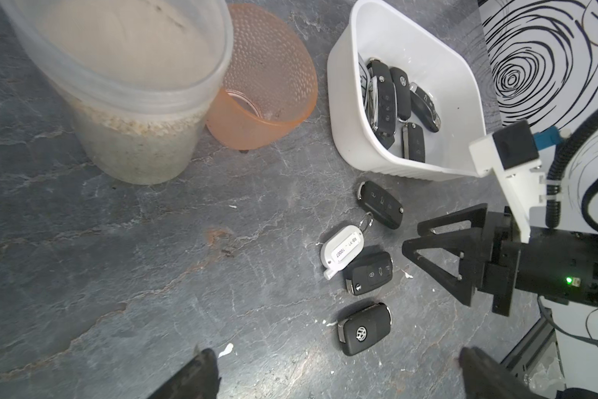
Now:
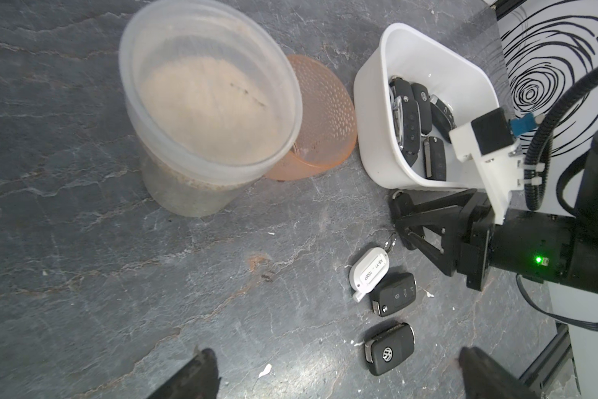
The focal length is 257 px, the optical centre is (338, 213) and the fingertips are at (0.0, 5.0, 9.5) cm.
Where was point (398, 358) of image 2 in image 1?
[373, 338]
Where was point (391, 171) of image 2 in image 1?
[363, 151]
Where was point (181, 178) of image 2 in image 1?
[97, 116]
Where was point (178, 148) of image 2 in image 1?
[70, 62]
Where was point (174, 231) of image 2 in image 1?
[119, 199]
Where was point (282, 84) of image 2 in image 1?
[209, 7]
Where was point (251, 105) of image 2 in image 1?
[167, 26]
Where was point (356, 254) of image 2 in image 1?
[329, 232]
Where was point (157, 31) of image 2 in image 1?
out of view
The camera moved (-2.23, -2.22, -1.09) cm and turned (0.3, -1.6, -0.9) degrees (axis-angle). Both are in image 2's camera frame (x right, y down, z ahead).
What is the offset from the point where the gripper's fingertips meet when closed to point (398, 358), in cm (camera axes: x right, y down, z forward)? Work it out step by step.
In image 1: (373, 338)
Lens distortion: small
With the camera's turn undone = (373, 338) rotated by (-0.3, 1.6, 0.9) degrees = (378, 341)
Shift in x = 378 − 398 = -20 px
Pixels from centre = 378 − 338 = 40 px
Depth = (focal length × move right − pixels from centre × move ahead) ÷ shift = (257 × (-2.23) − 40 × (-1.09)) ÷ (-20) = (-573.11 − (-43.6)) ÷ (-20) = -529.51 ÷ (-20) = 26.5 cm
Right of the camera ≈ 6.2 cm
Down from the camera ≈ 14.0 cm
Offset = (right, down, depth) − fingertips = (6.2, 14.0, 26.5) − (0.0, 5.0, 9.5) = (6.2, 9.0, 17.0) cm
If I closed now, would that point be between the fingertips? no
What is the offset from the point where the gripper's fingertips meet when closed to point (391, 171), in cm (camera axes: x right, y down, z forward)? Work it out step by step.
In image 1: (363, 151)
Lens distortion: small
With the camera's turn undone = (363, 151) rotated by (-0.3, 1.6, 0.9) degrees = (371, 153)
Shift in x = 371 − 391 = -20 px
Pixels from centre = 371 − 338 = 33 px
Depth = (focal length × move right − pixels from centre × move ahead) ÷ shift = (257 × (-2.23) − 33 × (-1.09)) ÷ (-20) = (-573.11 − (-35.97)) ÷ (-20) = -537.14 ÷ (-20) = 26.9 cm
Right of the camera ≈ 5.6 cm
Down from the camera ≈ -4.1 cm
Offset = (right, down, depth) − fingertips = (5.6, -4.1, 26.9) − (0.0, 5.0, 9.5) = (5.6, -9.1, 17.4) cm
If I closed now, would that point be between the fingertips? no
